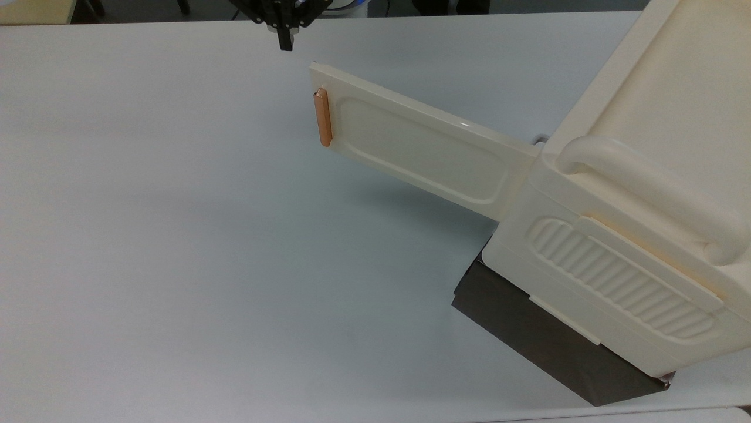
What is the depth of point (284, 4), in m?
0.582
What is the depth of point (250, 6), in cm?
59.6
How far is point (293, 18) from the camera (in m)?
0.613
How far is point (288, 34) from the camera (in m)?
0.633
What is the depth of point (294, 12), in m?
0.616
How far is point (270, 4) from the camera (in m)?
0.584
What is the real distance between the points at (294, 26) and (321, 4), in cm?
5.3
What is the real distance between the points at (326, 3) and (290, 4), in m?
0.040
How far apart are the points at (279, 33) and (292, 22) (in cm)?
2.7
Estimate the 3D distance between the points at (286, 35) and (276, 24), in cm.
2.1
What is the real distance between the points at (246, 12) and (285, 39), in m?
0.056
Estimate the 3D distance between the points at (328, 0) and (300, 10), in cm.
5.1
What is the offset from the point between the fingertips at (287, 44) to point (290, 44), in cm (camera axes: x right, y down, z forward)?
0.6, 0.4, -1.1
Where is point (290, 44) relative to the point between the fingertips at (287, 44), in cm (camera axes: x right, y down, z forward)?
0.6, 0.4, -1.2
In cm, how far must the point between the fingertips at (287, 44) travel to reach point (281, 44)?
1.5
